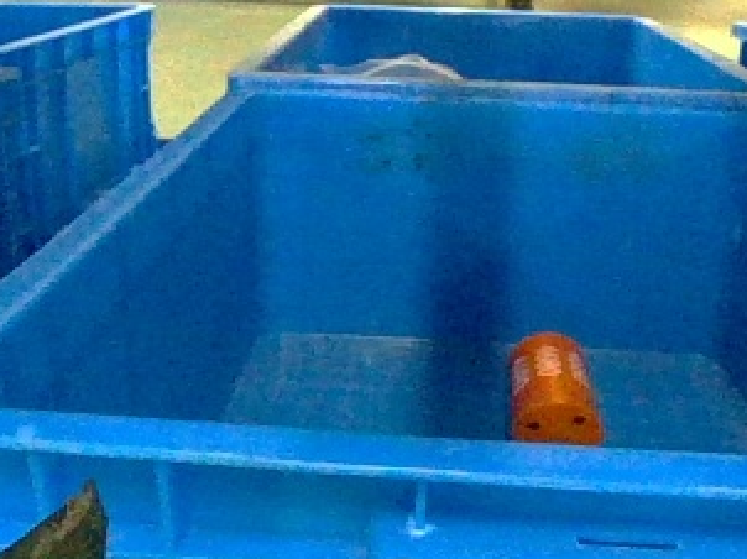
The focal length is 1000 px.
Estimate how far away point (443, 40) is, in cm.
101.1
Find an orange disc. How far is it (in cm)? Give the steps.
Location: (550, 392)
Edge pixels: (513, 388), (592, 388)
Size in pixels = 592 - 513 = 79 px
True size ~ 3.8 cm
Depth = focal length * true size / size in pixels = 1000 * 3.8 / 79 = 48.1 cm
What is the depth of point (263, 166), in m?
0.595
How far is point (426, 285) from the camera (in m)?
0.617
